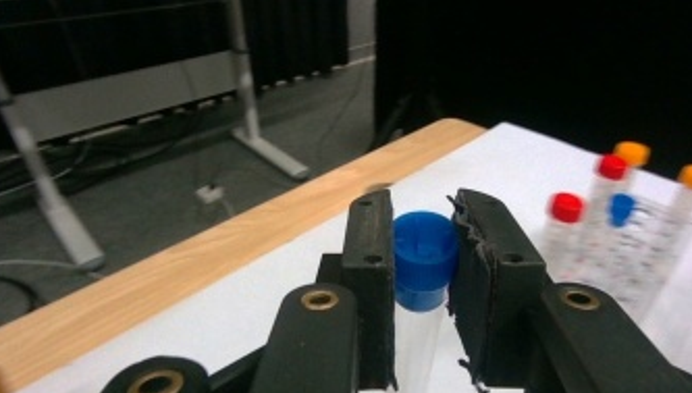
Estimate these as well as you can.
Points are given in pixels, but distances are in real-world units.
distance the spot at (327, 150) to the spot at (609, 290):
167 centimeters
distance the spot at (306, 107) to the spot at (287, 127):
25 centimeters
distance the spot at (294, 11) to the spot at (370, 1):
62 centimeters
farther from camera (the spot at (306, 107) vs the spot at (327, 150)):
The spot at (306, 107)
